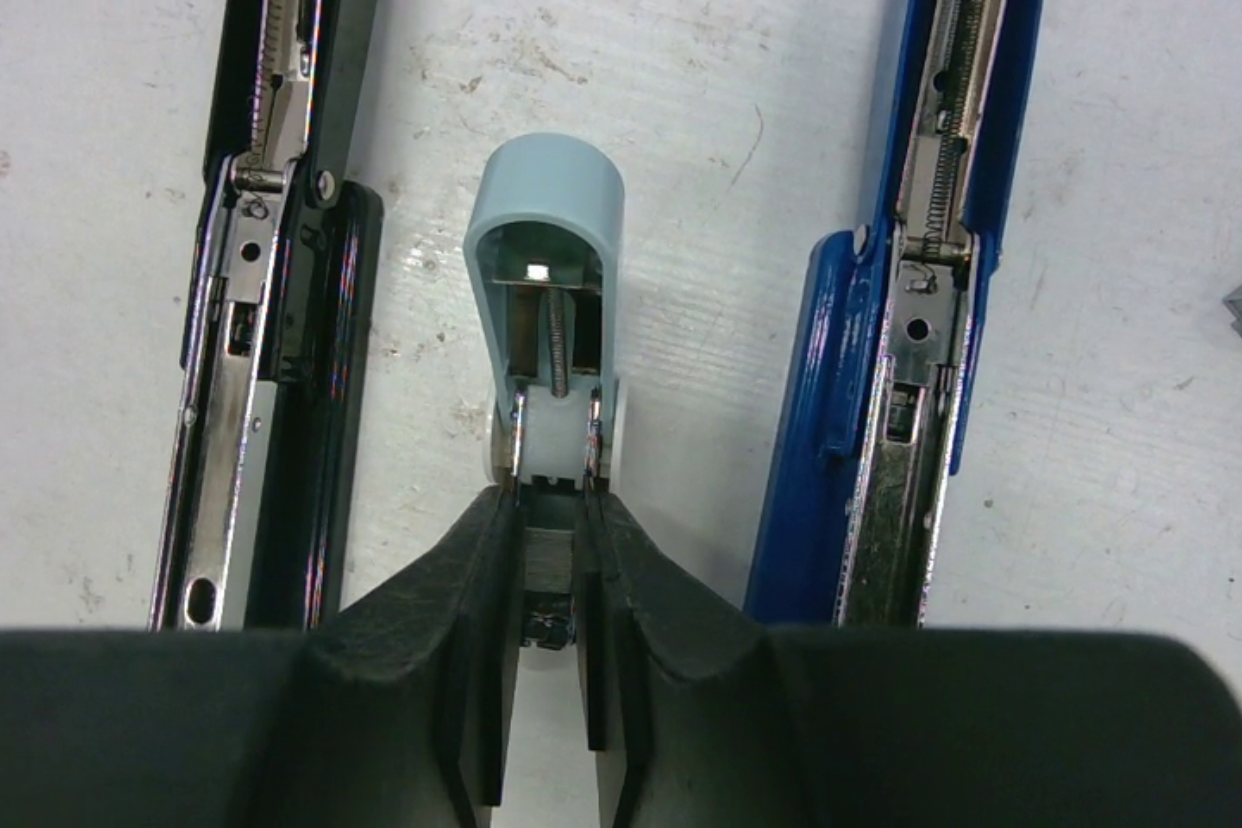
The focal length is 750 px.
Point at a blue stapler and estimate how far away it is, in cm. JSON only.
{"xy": [877, 404], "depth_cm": 13.8}
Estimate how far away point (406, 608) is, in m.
0.086
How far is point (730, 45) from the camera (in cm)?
16.6
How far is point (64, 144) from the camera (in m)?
0.183
